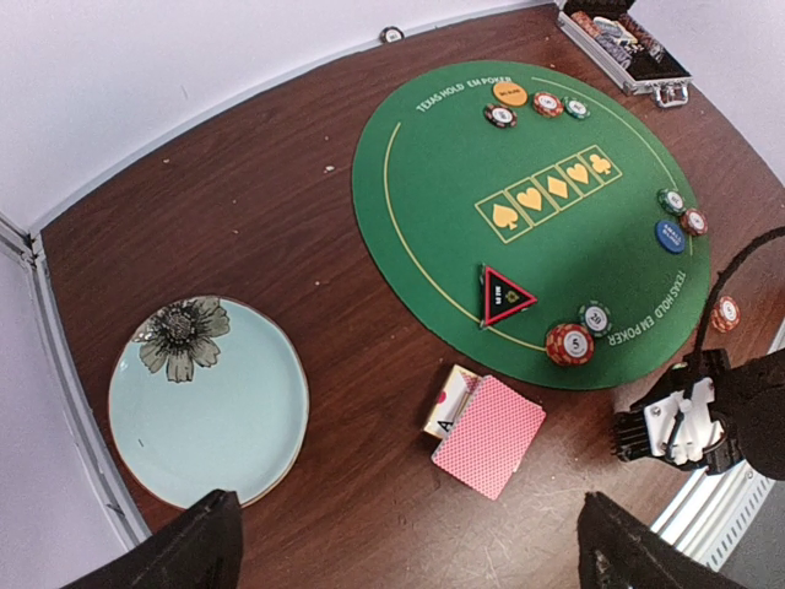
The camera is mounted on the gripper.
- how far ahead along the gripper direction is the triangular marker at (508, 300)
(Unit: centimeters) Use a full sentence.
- To be level with the triangular marker at (508, 300), the gripper must still advance 30.1 cm.
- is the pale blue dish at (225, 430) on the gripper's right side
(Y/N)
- N
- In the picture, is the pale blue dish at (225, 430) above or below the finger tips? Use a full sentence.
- In the picture, the pale blue dish at (225, 430) is above the finger tips.
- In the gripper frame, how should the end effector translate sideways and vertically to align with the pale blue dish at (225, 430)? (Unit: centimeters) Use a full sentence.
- Aligning the claw with the pale blue dish at (225, 430) in the tool frame takes 16.1 cm to the left and 15.0 cm down.
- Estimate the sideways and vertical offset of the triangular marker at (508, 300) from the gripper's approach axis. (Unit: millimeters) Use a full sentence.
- To center the triangular marker at (508, 300) on the tool axis, the gripper moves 99 mm to the right and 70 mm down.
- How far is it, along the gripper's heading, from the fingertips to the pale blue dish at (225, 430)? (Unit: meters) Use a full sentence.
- Depth-wise, along the approach, the pale blue dish at (225, 430) lies in front of the fingers by 0.193 m.
